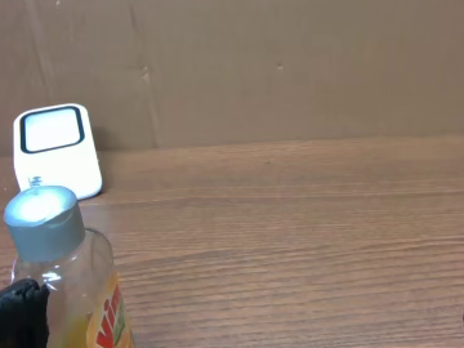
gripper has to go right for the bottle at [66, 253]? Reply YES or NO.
NO
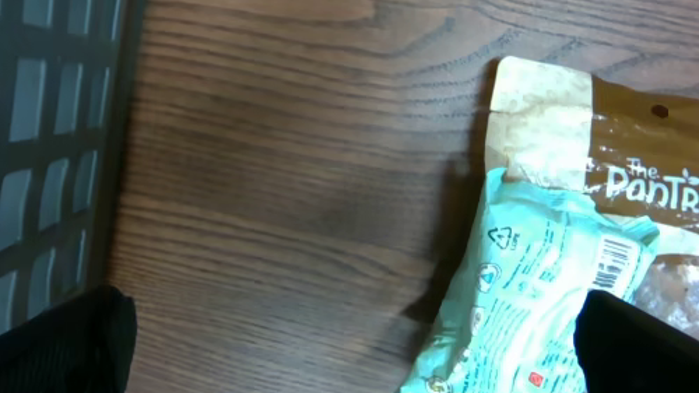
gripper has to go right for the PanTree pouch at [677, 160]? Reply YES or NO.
YES
